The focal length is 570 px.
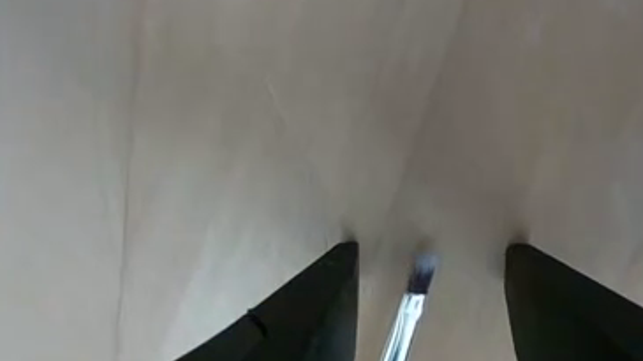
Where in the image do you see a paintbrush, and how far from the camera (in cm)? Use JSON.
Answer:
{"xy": [397, 344], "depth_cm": 11.7}

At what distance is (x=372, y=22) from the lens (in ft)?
0.276

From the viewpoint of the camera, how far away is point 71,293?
4.73 inches

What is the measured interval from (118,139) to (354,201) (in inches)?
1.63

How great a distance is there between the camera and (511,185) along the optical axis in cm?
9.5

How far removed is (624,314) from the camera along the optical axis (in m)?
0.072

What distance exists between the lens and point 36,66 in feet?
0.311

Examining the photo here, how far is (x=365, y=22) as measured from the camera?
8.4 cm

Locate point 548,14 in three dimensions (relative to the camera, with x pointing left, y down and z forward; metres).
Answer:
(-0.033, -0.024, 0.080)

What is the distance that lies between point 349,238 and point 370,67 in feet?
0.109

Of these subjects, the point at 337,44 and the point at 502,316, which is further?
the point at 502,316

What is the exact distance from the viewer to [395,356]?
0.119 m

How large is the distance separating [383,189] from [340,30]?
1.13 inches

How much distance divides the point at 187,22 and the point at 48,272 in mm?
61

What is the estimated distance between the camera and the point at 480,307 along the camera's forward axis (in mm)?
110

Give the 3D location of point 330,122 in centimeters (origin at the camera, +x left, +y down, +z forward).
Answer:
(-0.2, -1.0, 9.4)

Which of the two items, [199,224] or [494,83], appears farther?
[199,224]
